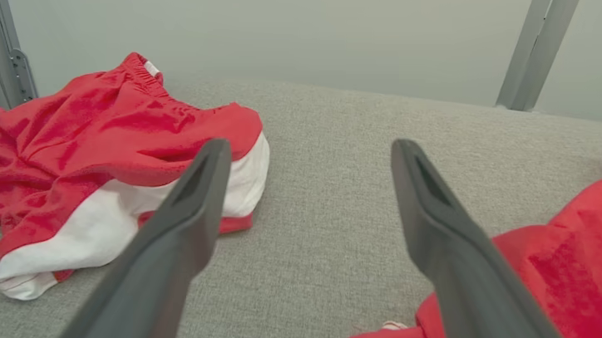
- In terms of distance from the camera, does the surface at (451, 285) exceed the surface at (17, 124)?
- No.
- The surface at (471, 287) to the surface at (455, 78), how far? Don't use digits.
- Seventy-four centimetres.
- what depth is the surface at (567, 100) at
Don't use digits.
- Seventy-four centimetres.
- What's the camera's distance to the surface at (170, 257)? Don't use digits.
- Seven centimetres.
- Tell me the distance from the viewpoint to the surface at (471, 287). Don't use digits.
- Seven centimetres.
